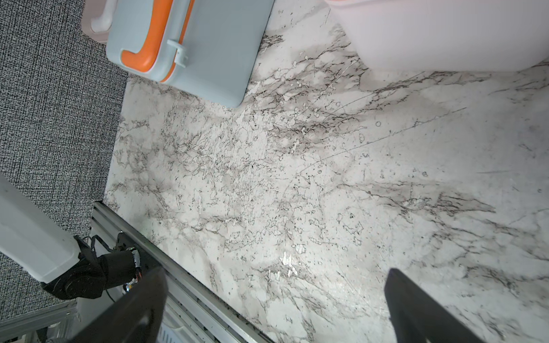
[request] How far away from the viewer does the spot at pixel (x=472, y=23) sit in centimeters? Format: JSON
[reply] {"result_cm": 13.9}
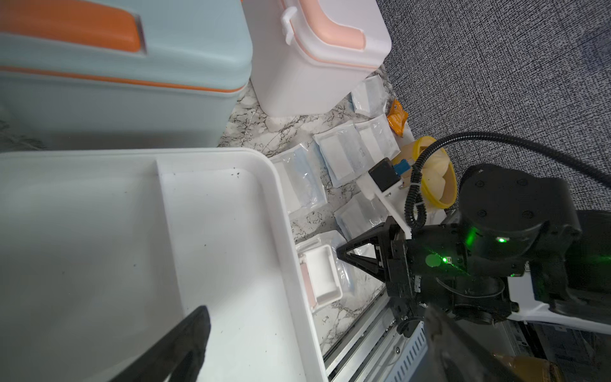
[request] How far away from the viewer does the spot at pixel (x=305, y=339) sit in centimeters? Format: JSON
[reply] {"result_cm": 16.4}
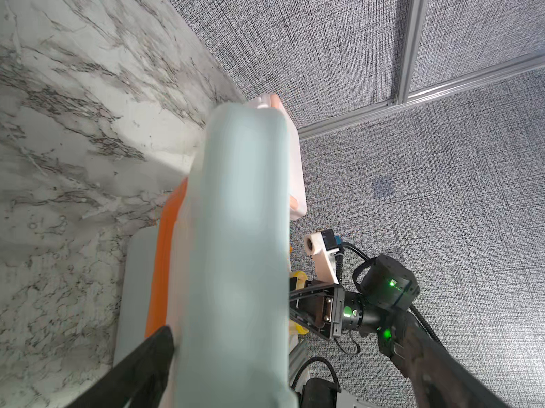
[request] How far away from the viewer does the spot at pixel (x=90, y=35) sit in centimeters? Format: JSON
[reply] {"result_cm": 28.7}
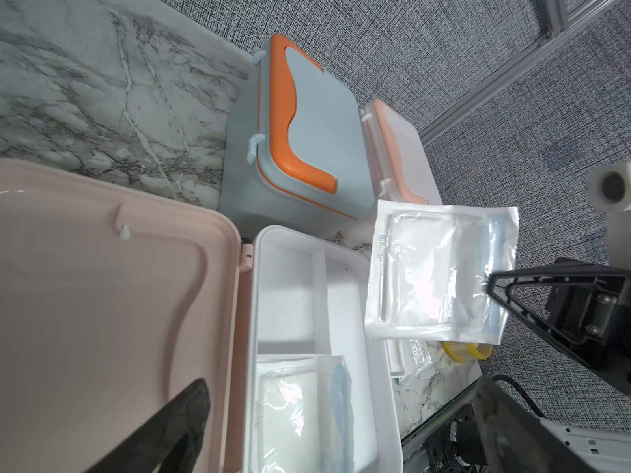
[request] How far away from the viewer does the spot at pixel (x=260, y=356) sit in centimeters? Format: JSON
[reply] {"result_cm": 20.5}
